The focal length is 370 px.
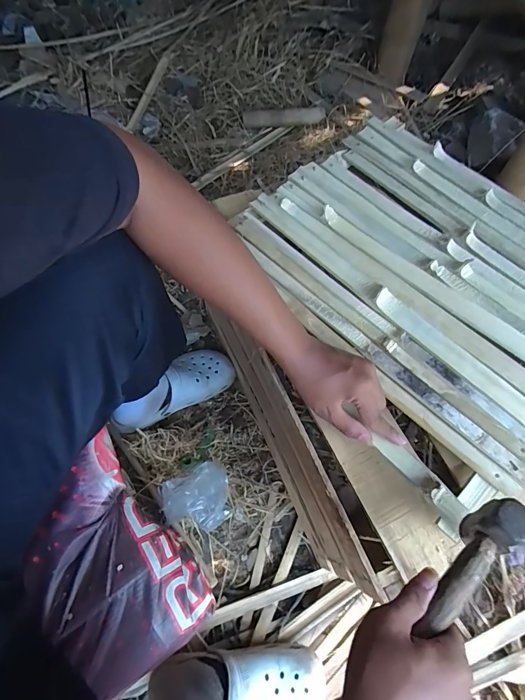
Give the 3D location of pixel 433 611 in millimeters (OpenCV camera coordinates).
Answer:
(139, 213, 302)

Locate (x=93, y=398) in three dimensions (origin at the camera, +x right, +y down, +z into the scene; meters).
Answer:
(-0.159, 0.046, 0.349)

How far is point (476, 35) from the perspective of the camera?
1178 mm

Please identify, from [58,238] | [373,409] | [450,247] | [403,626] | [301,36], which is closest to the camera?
[58,238]

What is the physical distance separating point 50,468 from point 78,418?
0.235ft

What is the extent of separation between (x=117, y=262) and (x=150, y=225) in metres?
0.04

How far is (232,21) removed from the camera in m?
1.16

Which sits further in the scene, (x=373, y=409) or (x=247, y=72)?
(x=247, y=72)

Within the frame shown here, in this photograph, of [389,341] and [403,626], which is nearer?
[403,626]

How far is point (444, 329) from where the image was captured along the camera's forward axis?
490mm

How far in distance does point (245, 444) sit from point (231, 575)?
23.9 centimetres

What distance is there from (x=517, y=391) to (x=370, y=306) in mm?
204

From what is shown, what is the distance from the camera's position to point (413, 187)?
600 mm

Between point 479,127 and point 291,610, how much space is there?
125.4 cm

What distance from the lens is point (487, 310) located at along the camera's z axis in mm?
504

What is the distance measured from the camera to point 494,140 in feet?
3.25

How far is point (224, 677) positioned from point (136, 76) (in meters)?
1.43

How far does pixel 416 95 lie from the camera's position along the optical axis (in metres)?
1.01

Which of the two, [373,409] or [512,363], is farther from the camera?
[512,363]

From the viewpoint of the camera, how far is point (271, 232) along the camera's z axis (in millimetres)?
550

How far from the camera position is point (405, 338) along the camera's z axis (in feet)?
1.57

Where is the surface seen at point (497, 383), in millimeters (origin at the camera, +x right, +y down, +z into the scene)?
(289, 41, 458)

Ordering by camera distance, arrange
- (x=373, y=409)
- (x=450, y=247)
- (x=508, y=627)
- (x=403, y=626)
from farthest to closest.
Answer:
(x=508, y=627), (x=450, y=247), (x=373, y=409), (x=403, y=626)
